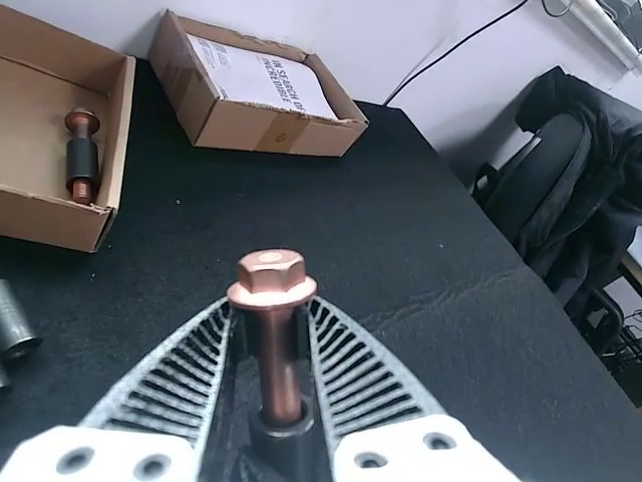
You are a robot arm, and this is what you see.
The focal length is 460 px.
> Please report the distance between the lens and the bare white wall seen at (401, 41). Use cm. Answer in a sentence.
The camera sees the bare white wall seen at (401, 41) at a depth of 57.8 cm.
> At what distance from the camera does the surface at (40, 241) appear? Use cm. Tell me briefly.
The surface at (40, 241) sits 24.2 cm from the camera.
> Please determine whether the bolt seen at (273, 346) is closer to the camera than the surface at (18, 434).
Yep
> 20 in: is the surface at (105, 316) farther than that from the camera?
Nope
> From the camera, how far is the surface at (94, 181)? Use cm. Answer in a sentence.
From the lens, the surface at (94, 181) is about 26.9 cm away.
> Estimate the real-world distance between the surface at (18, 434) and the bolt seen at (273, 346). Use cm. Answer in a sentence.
The direct distance between the surface at (18, 434) and the bolt seen at (273, 346) works out to 14.1 cm.
